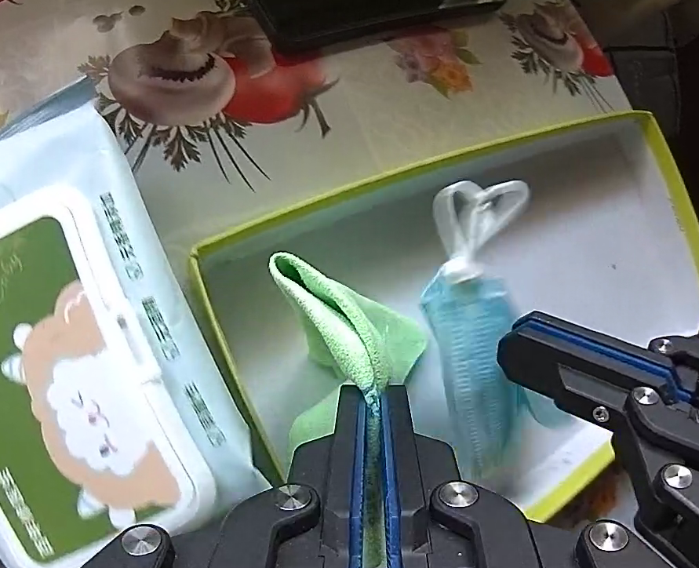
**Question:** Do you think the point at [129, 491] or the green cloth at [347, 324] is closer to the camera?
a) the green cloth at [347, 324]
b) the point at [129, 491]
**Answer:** b

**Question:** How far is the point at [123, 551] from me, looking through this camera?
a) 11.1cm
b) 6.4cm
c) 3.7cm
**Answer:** b

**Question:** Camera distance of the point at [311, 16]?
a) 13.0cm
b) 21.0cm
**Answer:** b

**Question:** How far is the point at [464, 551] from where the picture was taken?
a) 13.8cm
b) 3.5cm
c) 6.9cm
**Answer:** c

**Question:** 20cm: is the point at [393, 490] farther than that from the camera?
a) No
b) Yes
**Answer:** a

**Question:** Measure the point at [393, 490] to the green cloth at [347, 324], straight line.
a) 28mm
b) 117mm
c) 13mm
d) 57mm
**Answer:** d

